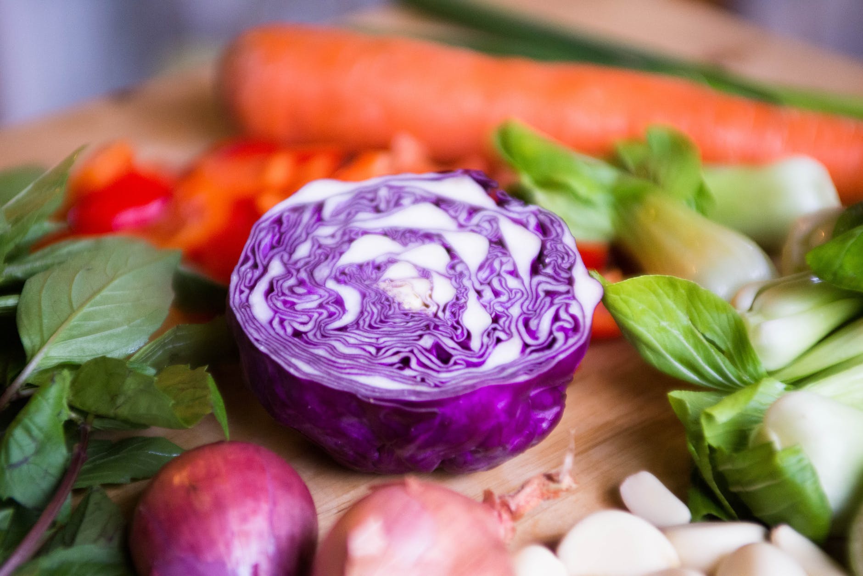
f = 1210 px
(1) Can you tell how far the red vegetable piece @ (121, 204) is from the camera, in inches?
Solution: 19.1 in
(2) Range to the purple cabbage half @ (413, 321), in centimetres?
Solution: 36.0 cm
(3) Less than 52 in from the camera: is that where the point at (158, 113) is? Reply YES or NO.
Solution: YES
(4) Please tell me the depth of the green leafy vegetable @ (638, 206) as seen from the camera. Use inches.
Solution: 17.4 in
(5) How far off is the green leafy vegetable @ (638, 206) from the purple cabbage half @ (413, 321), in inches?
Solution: 4.8 in
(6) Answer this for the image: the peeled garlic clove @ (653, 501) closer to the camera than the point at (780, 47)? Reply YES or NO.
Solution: YES
